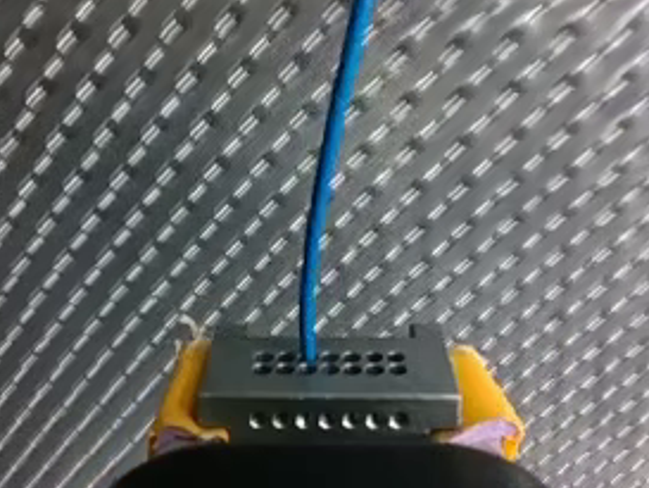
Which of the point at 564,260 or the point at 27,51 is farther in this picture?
the point at 564,260

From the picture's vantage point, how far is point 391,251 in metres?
0.321

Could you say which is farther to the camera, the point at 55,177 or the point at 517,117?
the point at 55,177

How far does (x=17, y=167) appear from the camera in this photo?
30.2 centimetres

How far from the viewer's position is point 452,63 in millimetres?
271

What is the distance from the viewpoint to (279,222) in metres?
0.314

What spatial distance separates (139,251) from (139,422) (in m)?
0.119

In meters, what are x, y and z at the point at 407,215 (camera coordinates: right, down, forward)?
(0.036, -0.012, 0.310)

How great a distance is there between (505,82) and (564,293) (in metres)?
0.111

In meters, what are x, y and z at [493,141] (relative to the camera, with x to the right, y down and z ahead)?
(0.068, -0.041, 0.289)

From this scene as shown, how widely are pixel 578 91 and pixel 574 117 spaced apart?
0.035 feet

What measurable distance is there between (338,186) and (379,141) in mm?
27

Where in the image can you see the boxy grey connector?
(329, 377)

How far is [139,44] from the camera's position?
27.0 cm

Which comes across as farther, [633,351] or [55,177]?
[633,351]

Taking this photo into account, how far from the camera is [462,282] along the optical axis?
1.083 ft

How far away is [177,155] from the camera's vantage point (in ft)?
0.973

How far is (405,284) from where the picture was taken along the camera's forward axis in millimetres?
332
